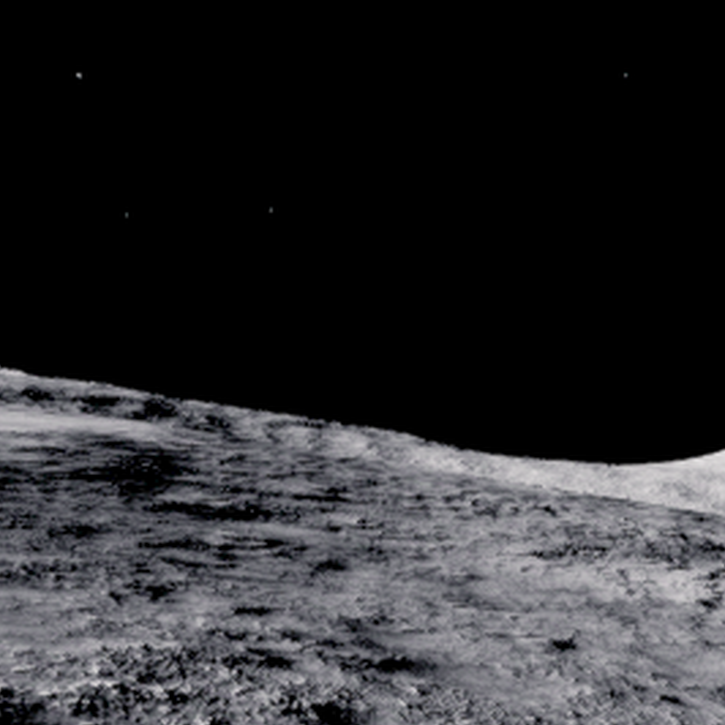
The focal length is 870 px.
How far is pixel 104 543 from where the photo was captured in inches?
456

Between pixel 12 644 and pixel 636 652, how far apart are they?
826 centimetres

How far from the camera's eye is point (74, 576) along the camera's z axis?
28.0 feet

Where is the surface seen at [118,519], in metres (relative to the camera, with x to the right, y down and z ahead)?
(-4.08, 2.65, 13.98)

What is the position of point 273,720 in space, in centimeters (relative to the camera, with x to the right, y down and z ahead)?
(-49, 204, 463)

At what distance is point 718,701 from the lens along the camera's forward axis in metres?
8.57

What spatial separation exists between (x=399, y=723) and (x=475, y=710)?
1.12 metres

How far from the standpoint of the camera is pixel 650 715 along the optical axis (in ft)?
24.2

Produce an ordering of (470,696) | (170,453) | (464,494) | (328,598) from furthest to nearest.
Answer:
(464,494) → (170,453) → (328,598) → (470,696)

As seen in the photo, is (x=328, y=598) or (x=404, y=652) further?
(x=328, y=598)

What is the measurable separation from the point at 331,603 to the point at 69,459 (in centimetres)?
1249

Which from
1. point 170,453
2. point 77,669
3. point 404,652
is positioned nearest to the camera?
point 77,669

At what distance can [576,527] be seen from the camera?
27.7 m

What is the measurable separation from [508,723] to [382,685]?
955 millimetres

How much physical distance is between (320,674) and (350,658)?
3.31 feet

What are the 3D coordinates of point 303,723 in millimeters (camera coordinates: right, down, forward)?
(-325, 2084, 4714)

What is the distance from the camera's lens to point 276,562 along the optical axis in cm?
1305

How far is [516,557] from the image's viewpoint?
19.9 metres

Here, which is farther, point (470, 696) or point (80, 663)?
point (470, 696)

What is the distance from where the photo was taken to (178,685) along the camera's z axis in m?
4.98

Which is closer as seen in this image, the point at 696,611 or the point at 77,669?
the point at 77,669

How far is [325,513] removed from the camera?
2062cm

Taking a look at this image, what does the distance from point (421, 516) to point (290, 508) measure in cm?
478
